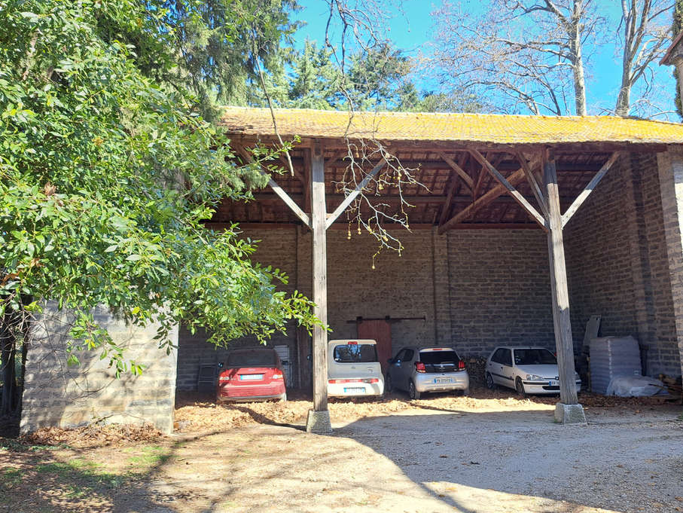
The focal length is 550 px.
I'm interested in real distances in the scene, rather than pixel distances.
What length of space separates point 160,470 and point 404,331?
34.4 feet

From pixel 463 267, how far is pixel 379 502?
12.1m

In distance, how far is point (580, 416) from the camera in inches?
365

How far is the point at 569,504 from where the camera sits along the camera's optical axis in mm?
4958

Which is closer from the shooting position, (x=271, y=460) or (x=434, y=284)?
(x=271, y=460)

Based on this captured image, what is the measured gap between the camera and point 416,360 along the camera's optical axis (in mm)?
12738

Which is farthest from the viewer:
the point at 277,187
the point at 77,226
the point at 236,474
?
the point at 277,187

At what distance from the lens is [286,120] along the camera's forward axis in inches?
430

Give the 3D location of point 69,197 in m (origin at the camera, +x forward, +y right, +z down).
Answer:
(3.43, -1.66, -0.36)

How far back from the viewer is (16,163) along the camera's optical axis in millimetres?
3439

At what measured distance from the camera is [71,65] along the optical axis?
3.66 meters

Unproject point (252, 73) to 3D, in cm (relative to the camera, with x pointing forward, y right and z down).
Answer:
(756, -121, -250)

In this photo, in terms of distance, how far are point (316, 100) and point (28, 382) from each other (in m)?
17.2

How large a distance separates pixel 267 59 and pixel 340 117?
14.7 ft

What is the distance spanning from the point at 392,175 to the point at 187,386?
26.3ft

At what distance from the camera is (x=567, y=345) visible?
9.59m

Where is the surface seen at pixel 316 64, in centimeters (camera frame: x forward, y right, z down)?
(2512, -113, -876)

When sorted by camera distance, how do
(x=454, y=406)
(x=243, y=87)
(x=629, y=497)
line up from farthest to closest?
(x=454, y=406)
(x=243, y=87)
(x=629, y=497)

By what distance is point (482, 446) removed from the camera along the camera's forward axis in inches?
304

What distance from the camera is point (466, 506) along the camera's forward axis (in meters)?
5.04

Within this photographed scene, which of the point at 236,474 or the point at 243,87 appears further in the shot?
the point at 243,87

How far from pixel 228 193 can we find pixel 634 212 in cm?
1072

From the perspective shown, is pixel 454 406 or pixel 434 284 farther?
pixel 434 284
